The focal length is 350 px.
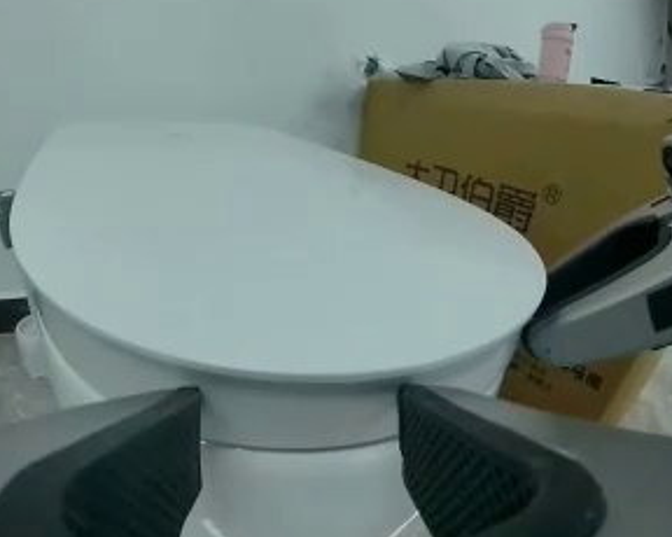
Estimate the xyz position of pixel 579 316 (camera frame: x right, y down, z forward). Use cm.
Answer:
(10.7, 2.3, 14.1)

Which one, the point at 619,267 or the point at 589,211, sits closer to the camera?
the point at 619,267

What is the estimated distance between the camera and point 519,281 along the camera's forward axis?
146 millimetres

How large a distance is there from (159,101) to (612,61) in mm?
2729

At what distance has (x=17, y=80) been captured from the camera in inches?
18.97

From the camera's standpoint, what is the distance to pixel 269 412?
96 mm

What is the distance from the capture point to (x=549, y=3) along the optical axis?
1237mm

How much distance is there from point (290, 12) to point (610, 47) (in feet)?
7.575

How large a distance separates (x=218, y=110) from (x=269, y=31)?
0.236 meters

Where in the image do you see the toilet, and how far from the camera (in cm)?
(271, 435), 10.0 cm

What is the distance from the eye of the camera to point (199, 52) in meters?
0.660

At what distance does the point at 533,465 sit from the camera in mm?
54

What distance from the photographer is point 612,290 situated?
13.6 centimetres

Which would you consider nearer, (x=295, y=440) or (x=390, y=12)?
(x=295, y=440)

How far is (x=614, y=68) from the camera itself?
6.085 ft

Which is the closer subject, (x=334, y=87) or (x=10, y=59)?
(x=10, y=59)

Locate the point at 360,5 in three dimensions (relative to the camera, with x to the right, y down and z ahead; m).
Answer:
(0.081, -0.716, 0.807)

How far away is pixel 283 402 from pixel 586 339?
134 millimetres
